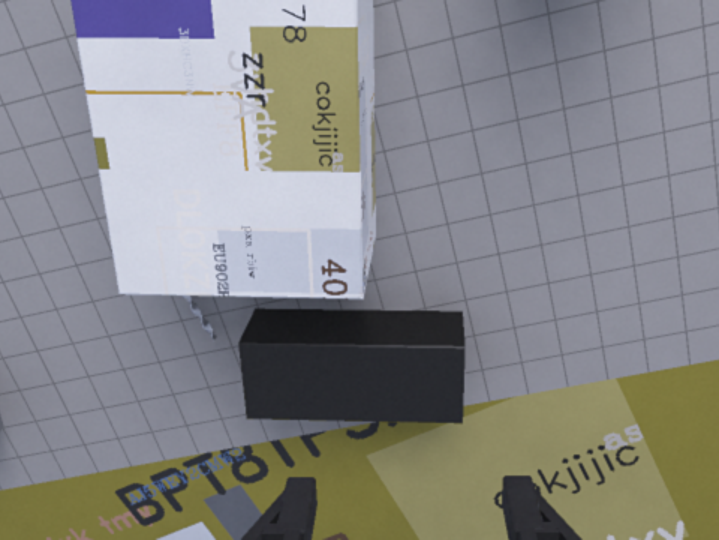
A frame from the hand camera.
Query: Measure the box at (234, 143) to the block at (354, 365), straight line. Give it in cm. Reply in plain English.
Result: That's roughly 10.9 centimeters.
Query: Measure the point at (120, 429) to the point at (27, 69), straight line. Give it in cm. Reply in plain English.
Result: That's roughly 17.0 centimeters.
Query: Measure the point at (676, 134) to the point at (101, 209), straight line. Give it in cm. Reply in plain English.
Result: That's roughly 23.6 centimeters.
Query: Measure the point at (613, 516) to the point at (566, 401), straight line. Give it in cm. Reply in plain English.
Result: That's roughly 7.2 centimeters.
Query: The point at (101, 209) — depth? Give it in cm. Reply in plain English.
Result: Around 32.2 centimeters.
Query: What's the distance to the block at (354, 365) from the camera position? Give it in cm. Reply in plain English.
Result: The depth is 30.4 centimeters.
Query: Along the viewing direction, how far away is the box at (234, 143)? Give it in cm. Reply in plain English.
Result: 23.8 centimeters from the camera.
Query: Where along the depth axis is the point at (653, 93), counting from the camera? Give it in cm. Reply in plain English.
Result: About 28.1 centimeters from the camera.
